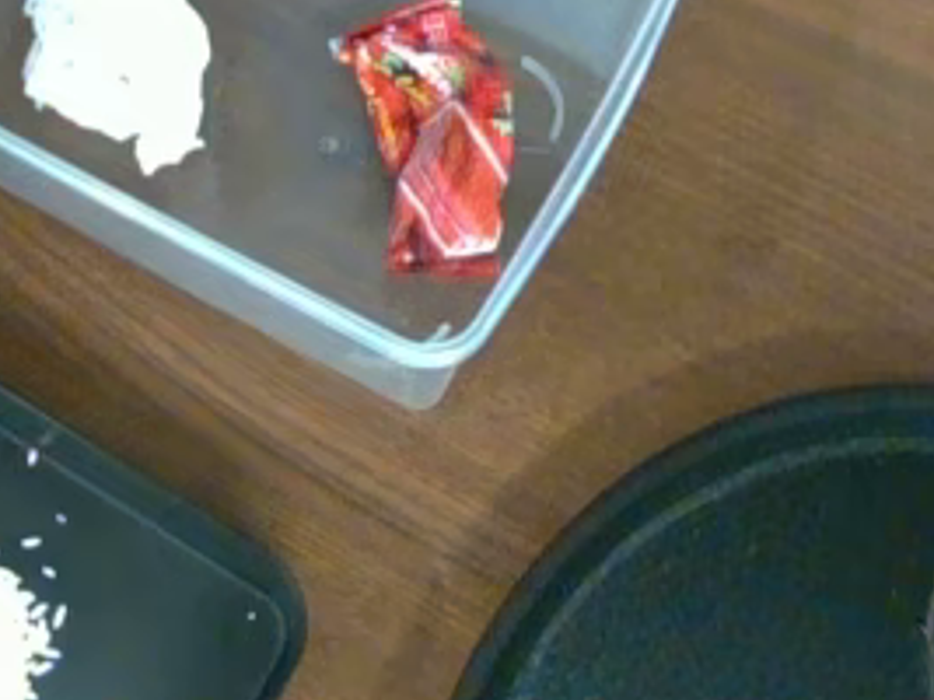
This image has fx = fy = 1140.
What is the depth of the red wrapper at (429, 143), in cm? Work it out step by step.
Real size ≈ 5.0 cm
Edge pixels: (384, 155), (510, 123)
Size in the image = √((510 − 384)² + (155 − 123)²) = 130 px
Depth = focal length × real size / size in the image = 1140 × 5.0 / 130 = 43.8 cm
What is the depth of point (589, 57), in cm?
45.5
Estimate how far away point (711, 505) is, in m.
0.39
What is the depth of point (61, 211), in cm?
42.2
